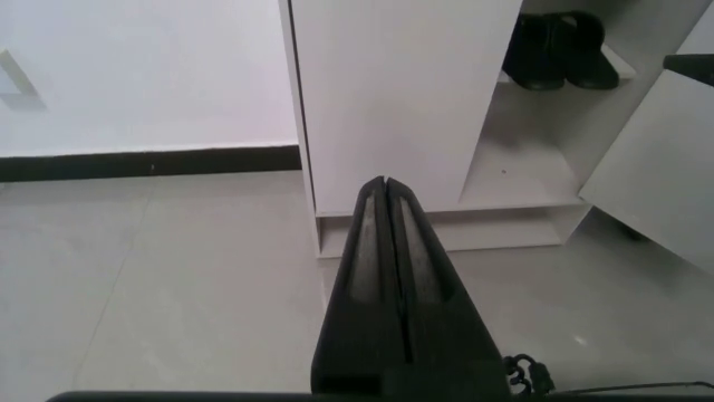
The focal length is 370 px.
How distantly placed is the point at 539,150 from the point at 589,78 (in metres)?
0.189

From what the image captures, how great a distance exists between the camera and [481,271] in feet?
1.944

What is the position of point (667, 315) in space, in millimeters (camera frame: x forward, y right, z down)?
(543, 477, 167)

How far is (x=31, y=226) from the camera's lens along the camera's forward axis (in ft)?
2.110

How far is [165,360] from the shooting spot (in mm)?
501

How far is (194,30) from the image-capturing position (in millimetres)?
541

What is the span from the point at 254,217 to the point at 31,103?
406mm

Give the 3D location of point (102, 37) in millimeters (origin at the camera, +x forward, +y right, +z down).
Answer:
(541, -373, -250)

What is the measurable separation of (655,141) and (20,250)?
0.951 metres

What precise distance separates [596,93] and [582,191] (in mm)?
136

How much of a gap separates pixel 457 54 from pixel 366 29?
96mm

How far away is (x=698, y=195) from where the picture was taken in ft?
1.374

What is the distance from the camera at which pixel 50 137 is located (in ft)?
2.126

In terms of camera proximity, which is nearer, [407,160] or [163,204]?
[407,160]

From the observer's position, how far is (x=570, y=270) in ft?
1.945

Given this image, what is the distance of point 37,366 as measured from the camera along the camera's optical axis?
19.61 inches

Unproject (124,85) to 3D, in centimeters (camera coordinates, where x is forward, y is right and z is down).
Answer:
(59.2, -37.2, -19.5)

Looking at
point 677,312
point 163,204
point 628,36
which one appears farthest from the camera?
point 163,204

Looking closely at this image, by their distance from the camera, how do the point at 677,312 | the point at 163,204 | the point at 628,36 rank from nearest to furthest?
the point at 628,36 → the point at 677,312 → the point at 163,204

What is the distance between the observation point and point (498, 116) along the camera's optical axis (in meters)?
0.635

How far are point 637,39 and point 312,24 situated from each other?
0.379 metres
